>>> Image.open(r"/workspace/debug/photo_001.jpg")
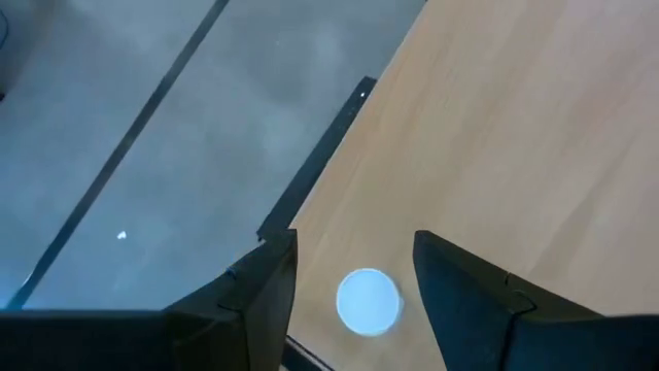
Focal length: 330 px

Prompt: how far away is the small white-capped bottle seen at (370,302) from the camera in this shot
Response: 135 millimeters

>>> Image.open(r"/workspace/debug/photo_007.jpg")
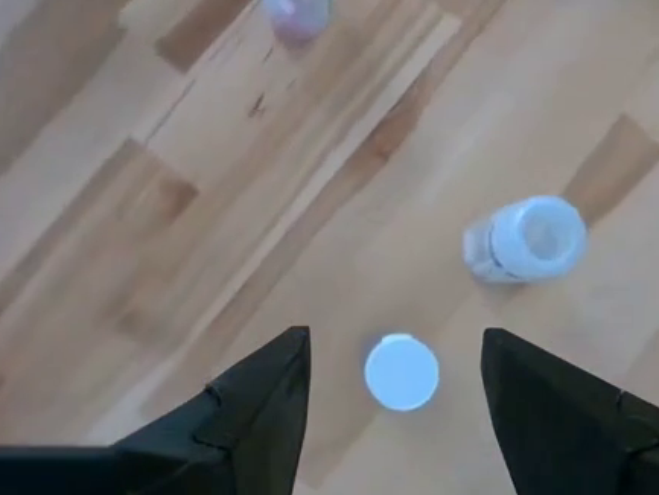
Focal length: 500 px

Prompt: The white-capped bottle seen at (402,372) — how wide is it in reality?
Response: 29 millimeters

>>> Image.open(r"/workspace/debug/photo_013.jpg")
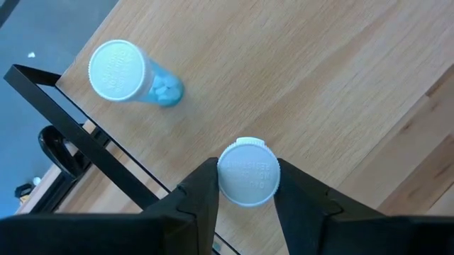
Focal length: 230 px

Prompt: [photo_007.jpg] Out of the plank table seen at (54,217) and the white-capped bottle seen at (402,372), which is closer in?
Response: the white-capped bottle

